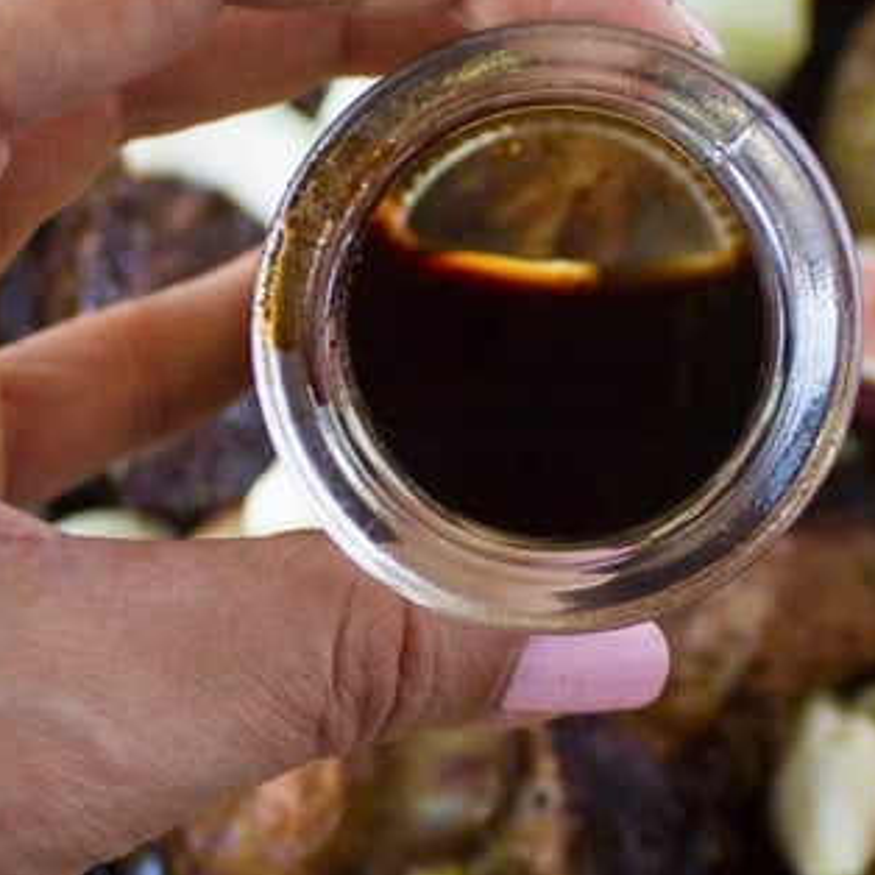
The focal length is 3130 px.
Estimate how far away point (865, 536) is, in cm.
46.6
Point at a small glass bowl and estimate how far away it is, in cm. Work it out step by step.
Pixel: (692, 224)
Endpoints: (330, 530), (776, 107)
Apparent span = √((776 − 330)² + (530 − 107)²) = 615 px
Real span ≈ 7.2 cm
Distance = focal length × real span / apparent span = 3130 × 7.2 / 615 = 36.6 cm
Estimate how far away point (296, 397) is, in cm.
34.9
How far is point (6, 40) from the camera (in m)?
0.348
